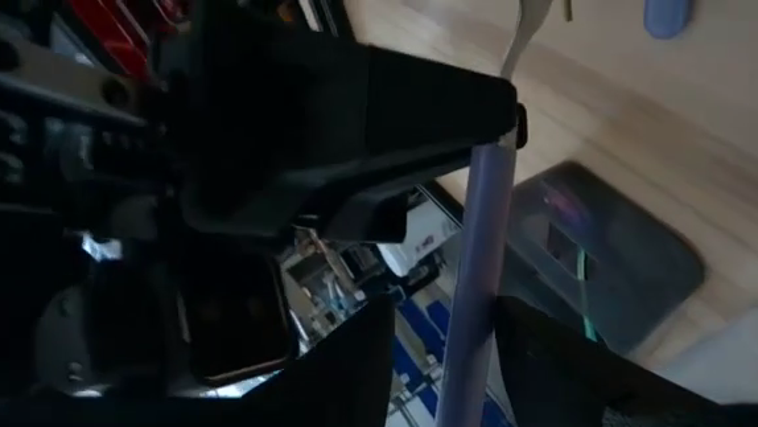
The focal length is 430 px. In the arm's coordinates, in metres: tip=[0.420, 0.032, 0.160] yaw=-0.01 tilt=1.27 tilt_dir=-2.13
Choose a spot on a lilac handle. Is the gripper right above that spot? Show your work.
Lilac handle: pixel (476, 265)
Spot straight below the gripper: (456, 314)
Offset right in the image ≈ -0.008 m, after correcting for the viewing angle (in raw pixels, the point is right of the landing spot)
Offset up in the image ≈ 0.008 m
Image right, in the arm's axes = (cos(yaw), sin(yaw)) = (cos(-0.01), sin(-0.01)) = (1.000, -0.010)
Image up, in the arm's axes = (-sin(yaw), cos(yaw)) = (0.010, 1.000)
Move = offset right · image right + offset up · image up = -0.008 · (1.000, -0.010) + 0.008 · (0.010, 1.000) = (-0.008, 0.008) m
Goal = tip + move = (0.420, 0.032) + (-0.008, 0.008) = (0.412, 0.040) m
Distance to move = √((-0.008)² + 0.008²) = 0.011 m
Lined up (within 0.02 m)? 0.011 < 0.02, so yes
